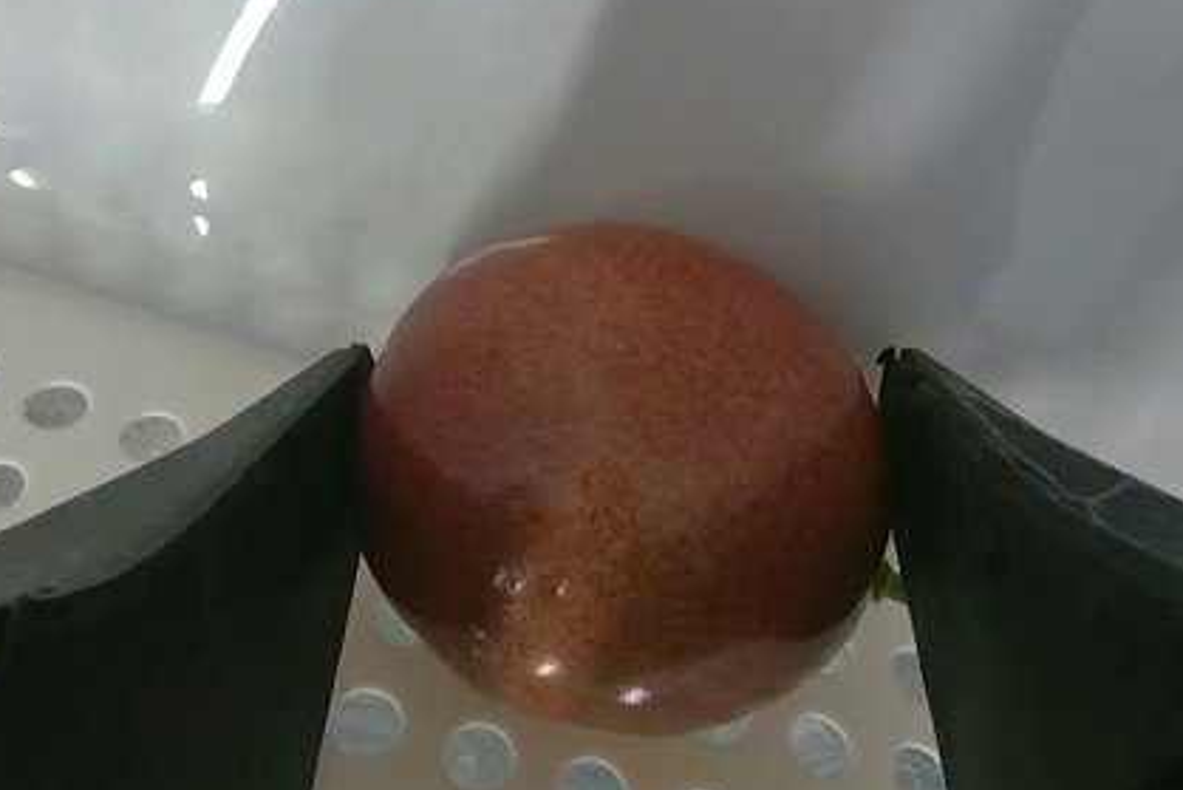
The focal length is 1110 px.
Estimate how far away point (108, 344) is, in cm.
17.2
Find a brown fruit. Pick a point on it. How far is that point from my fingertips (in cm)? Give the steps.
Where the fingertips would meet: pixel (625, 364), depth ≈ 14.9 cm
Brown fruit: pixel (624, 445), depth ≈ 11.6 cm
Ahead = object depth − fingertip depth = 11.6 − 14.9 = -3.3 cm
Right of the fingertips ≈ 0.0 cm
Down from the fingertips ≈ 0.5 cm
Total distance = √(ahead² + right² + down²) = √((-3.3)² + 0.0² + 0.5²) = 3.3 cm
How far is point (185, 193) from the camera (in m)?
0.164
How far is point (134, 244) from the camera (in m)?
0.172
